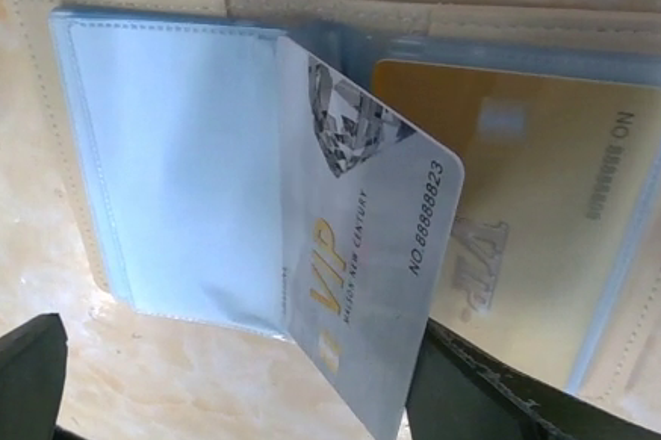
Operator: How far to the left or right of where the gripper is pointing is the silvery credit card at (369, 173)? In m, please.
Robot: 0.027 m to the right
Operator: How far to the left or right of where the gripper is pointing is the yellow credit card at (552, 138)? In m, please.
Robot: 0.068 m to the right
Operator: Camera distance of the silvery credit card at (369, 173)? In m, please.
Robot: 0.122 m
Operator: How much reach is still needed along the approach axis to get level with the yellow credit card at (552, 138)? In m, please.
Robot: 0.024 m
